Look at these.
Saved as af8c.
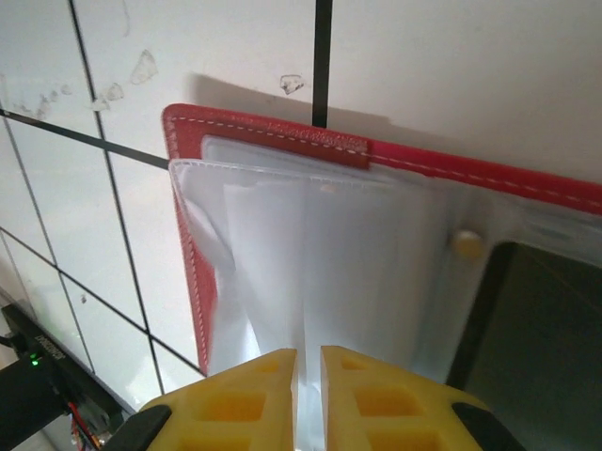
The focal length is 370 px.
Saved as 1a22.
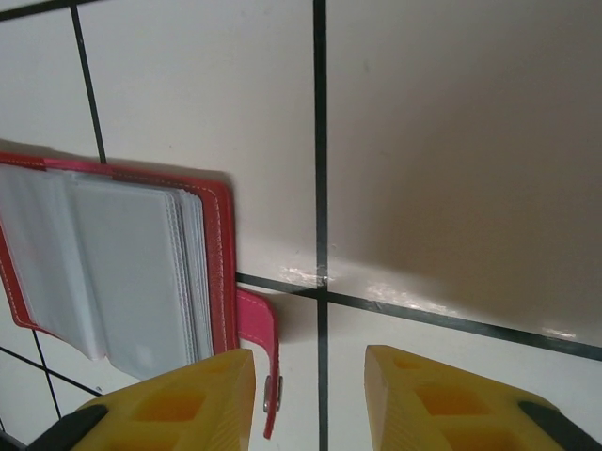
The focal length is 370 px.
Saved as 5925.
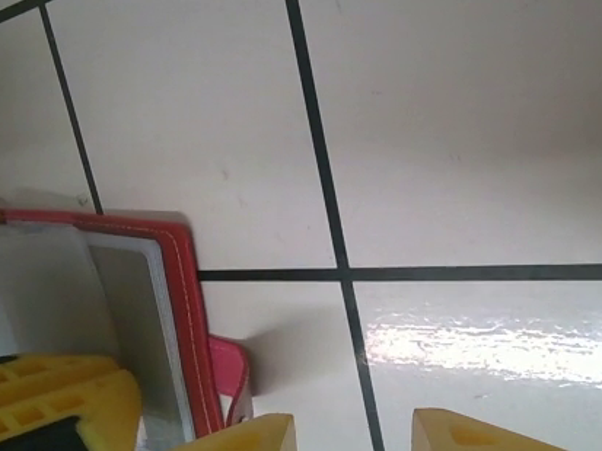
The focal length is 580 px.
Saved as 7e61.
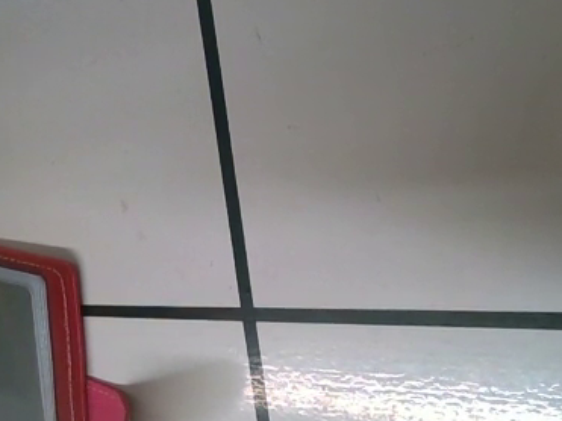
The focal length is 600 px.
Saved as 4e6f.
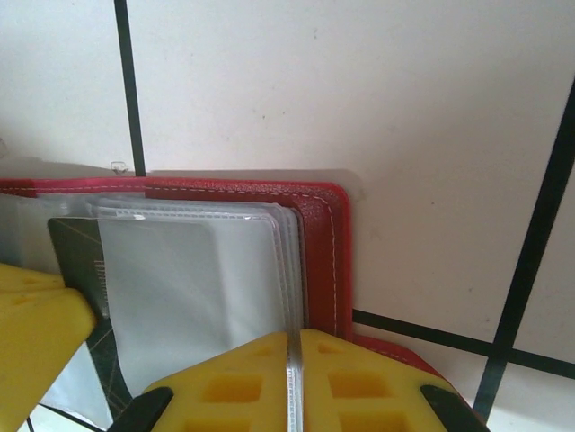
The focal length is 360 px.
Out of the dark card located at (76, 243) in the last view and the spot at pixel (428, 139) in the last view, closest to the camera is the spot at pixel (428, 139) in the last view.
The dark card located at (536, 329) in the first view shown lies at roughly 6.5 cm from the camera.
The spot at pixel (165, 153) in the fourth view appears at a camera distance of 16.3 cm.
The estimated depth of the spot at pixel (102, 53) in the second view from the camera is 13.7 cm.
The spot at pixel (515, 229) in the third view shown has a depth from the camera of 13.2 cm.
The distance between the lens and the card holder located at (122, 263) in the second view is 15.8 cm.
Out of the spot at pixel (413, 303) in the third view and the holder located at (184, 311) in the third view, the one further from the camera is the holder located at (184, 311) in the third view.
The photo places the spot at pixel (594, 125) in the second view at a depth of 8.0 cm.
